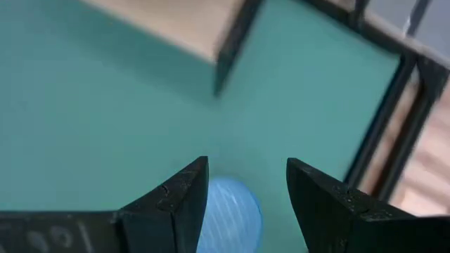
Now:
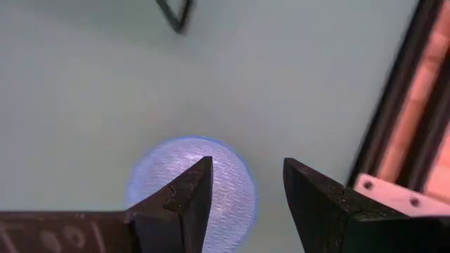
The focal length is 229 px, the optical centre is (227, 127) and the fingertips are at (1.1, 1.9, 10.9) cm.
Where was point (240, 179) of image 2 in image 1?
[248, 208]
